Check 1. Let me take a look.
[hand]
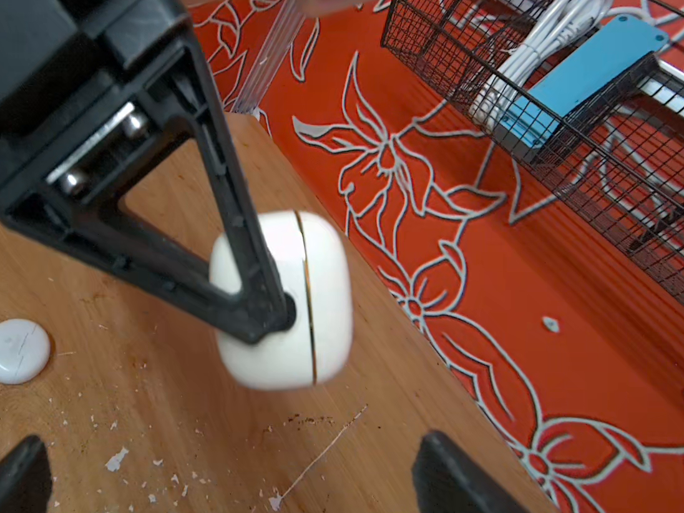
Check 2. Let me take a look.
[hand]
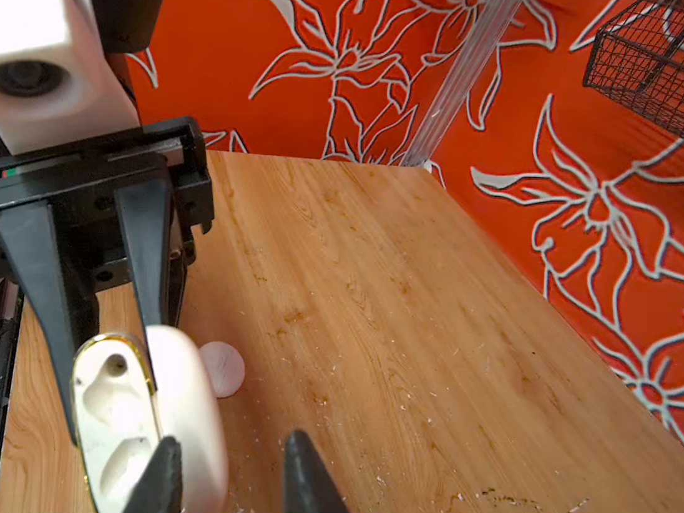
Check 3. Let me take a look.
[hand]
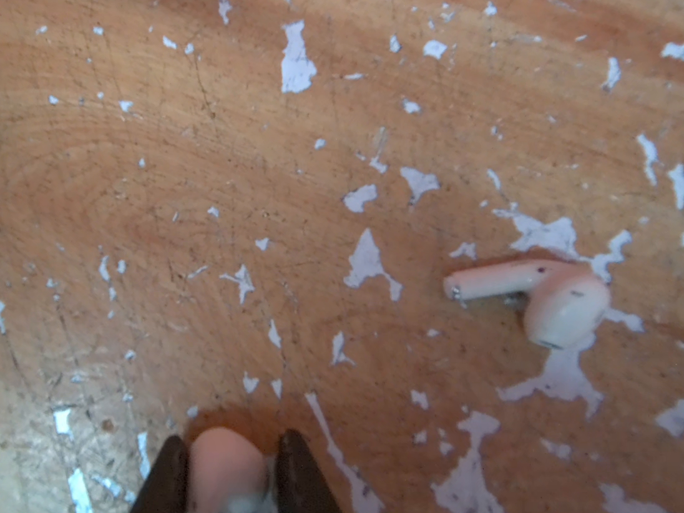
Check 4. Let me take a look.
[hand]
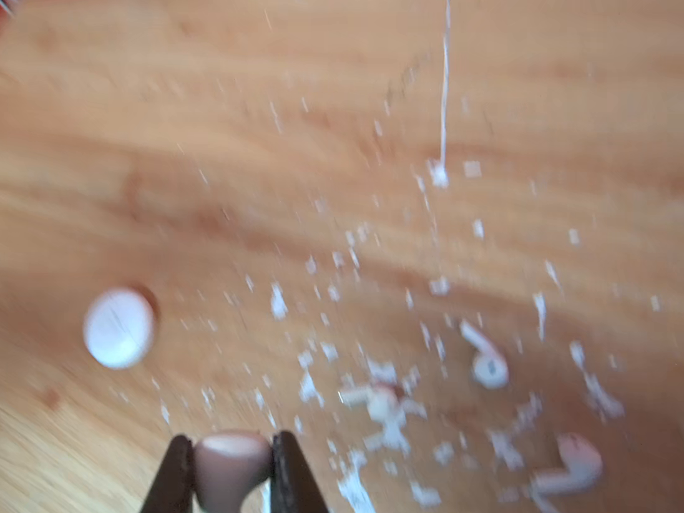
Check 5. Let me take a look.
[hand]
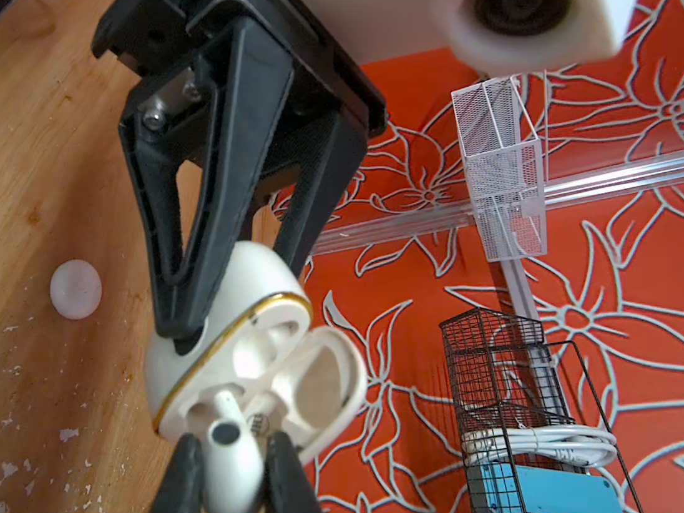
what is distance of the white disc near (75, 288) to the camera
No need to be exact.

33 cm

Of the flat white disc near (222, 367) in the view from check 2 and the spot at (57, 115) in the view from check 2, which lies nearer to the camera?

the spot at (57, 115) in the view from check 2

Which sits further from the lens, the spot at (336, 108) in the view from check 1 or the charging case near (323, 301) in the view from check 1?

the spot at (336, 108) in the view from check 1

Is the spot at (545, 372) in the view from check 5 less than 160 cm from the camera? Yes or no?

yes

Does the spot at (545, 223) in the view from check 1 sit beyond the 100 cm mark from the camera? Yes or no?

no

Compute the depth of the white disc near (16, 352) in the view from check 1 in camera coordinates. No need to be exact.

28 cm

